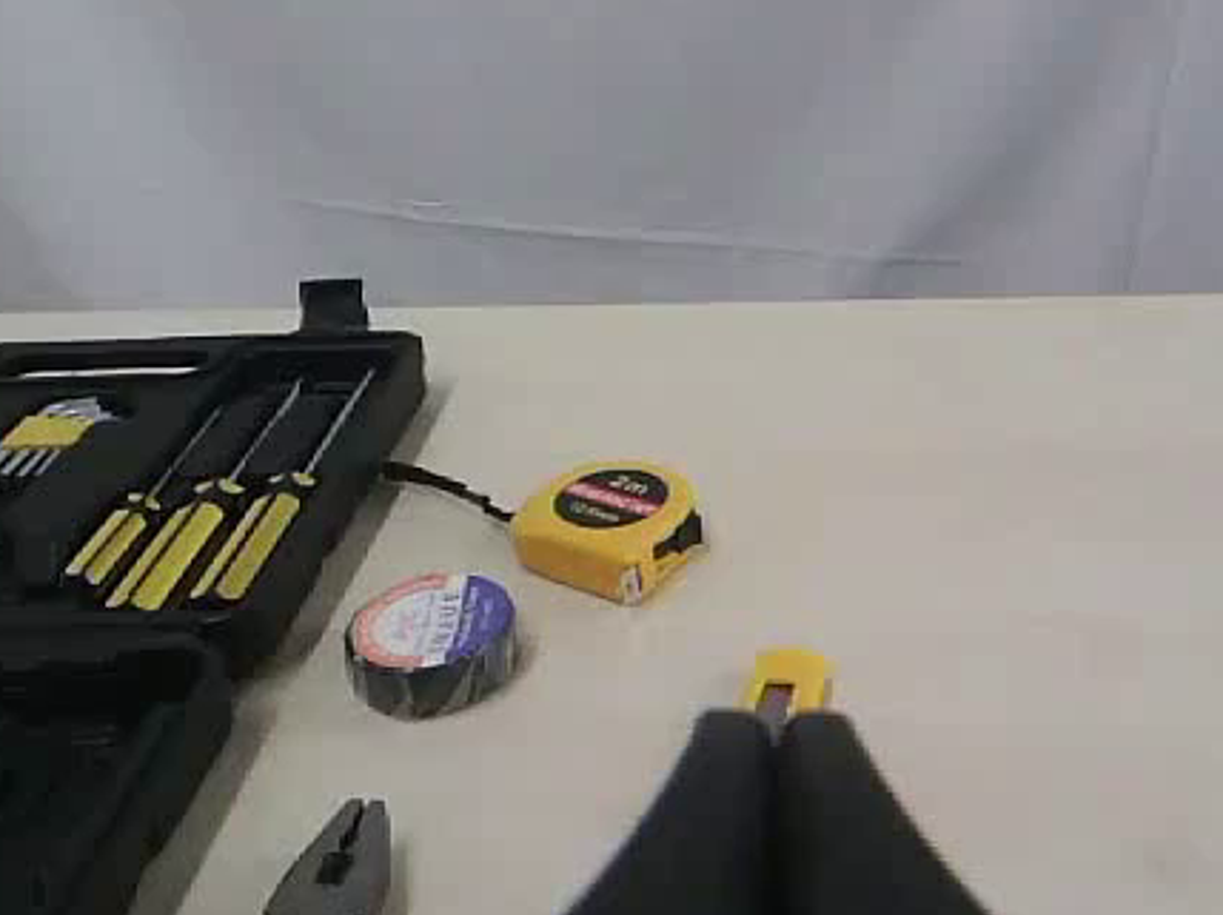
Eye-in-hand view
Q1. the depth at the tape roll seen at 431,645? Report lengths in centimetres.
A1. around 43.2 cm

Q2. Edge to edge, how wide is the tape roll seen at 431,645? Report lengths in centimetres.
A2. around 5.2 cm

